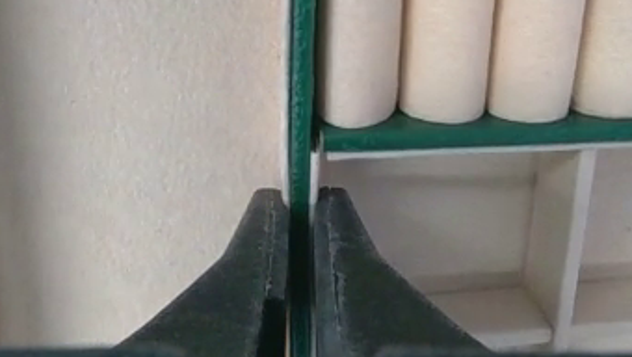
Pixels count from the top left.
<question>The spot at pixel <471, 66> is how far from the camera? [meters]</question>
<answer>0.126 meters.</answer>
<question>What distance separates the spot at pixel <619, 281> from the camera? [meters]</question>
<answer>0.161 meters.</answer>
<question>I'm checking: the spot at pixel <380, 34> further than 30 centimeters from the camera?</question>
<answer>Nope.</answer>
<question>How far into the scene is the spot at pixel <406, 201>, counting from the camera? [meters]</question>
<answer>0.154 meters.</answer>
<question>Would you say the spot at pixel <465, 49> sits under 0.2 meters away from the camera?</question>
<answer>Yep.</answer>
